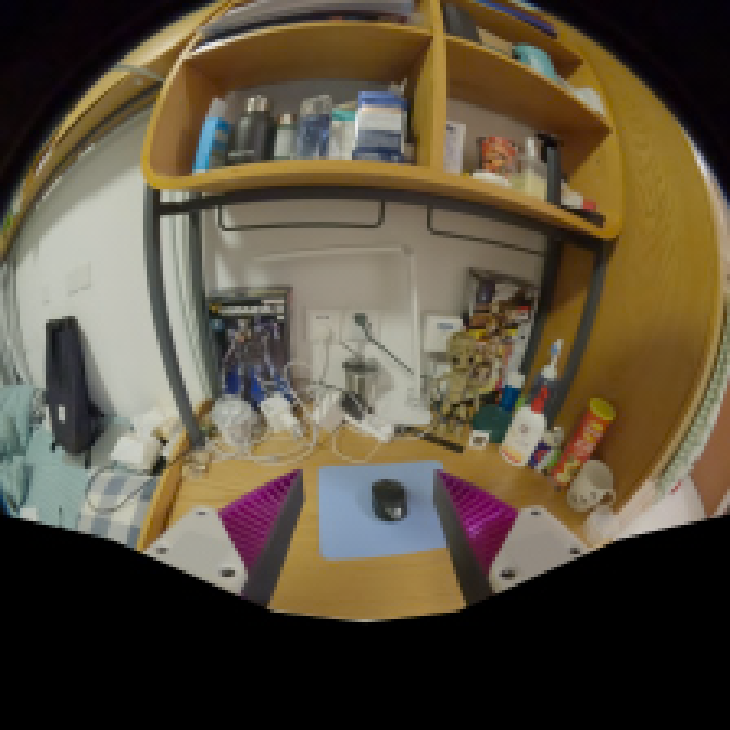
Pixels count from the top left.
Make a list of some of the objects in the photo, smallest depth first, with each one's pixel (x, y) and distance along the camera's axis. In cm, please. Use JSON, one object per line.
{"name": "red chip canister", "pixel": [601, 415], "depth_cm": 40.2}
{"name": "blue mouse pad", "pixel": [347, 529], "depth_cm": 43.9}
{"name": "black computer mouse", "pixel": [389, 496], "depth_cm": 45.4}
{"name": "white spray bottle", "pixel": [526, 431], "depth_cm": 52.5}
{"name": "white power strip", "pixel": [369, 425], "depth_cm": 64.1}
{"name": "blue bottle", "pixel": [513, 386], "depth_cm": 68.1}
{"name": "white desk lamp", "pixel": [412, 412], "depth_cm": 71.4}

